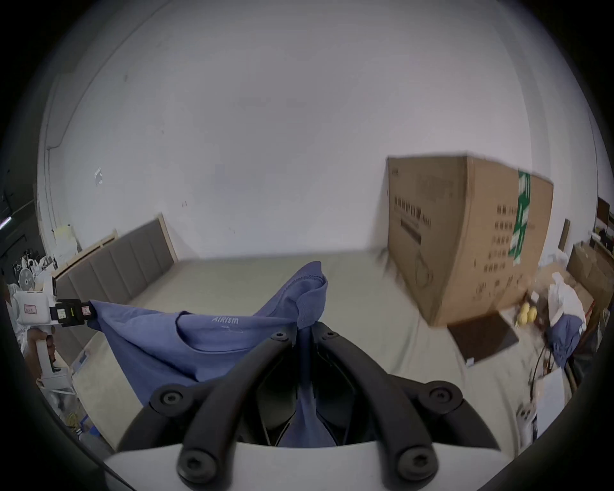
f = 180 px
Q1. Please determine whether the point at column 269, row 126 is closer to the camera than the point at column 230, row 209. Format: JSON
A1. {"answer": true}

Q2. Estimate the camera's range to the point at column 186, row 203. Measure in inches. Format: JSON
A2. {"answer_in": 41.0}

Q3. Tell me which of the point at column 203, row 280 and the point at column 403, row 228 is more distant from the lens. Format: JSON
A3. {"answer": "point at column 203, row 280"}

